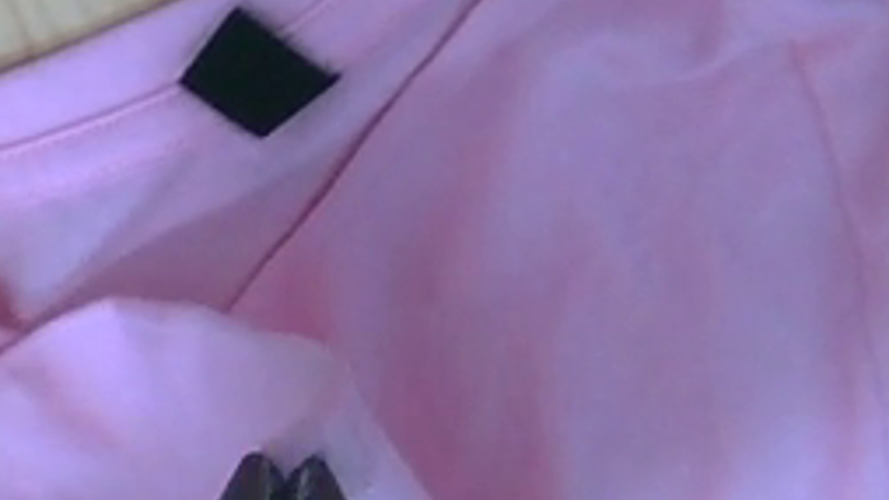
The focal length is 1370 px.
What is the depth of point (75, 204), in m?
0.229
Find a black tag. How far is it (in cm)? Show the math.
Location: (260, 71)
Edge pixels: (207, 41), (298, 111)
Span in the image = sqrt((298 - 207)^2 + (111 - 41)^2) = 115 px
Physical span: about 1.9 cm
Depth = focal length * physical span / span in the image = 1370 * 1.9 / 115 = 22.6 cm
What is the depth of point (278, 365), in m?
0.226
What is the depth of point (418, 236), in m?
0.235
